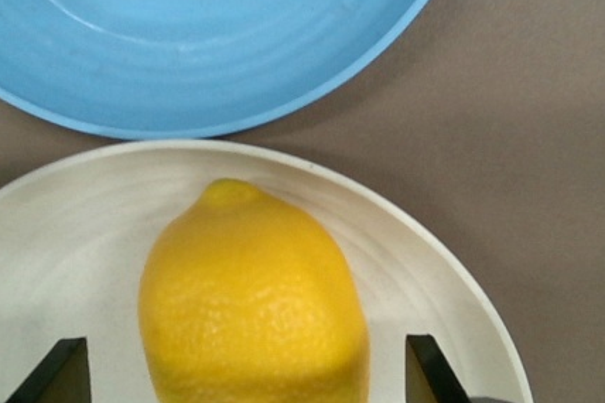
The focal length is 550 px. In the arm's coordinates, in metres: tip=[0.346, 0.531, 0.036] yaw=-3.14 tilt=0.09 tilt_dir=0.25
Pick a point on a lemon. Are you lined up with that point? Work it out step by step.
Lemon: pixel (253, 325)
Spot straight below the gripper: (247, 347)
Gap right in the image ≈ 0.005 m
Gap up in the image ≈ 0.018 m
Image right, in the arm's axes = (cos(yaw), sin(yaw)) = (cos(-3.14), sin(-3.14)) = (-1.000, -0.002)
Image up, in the arm's axes = (-sin(yaw), cos(yaw)) = (0.002, -1.000)
Move = gap right × image right + gap up × image up = 0.005 × (-1.000, -0.002) + 0.018 × (0.002, -1.000) = (-0.005, -0.018) m
Goal = tip + move = (0.346, 0.531) + (-0.005, -0.018) = (0.341, 0.513) m
Distance to move = √((-0.005)² + (-0.018)²) = 0.019 m
Lined up (within 0.02 m)? 0.019 < 0.02, so yes
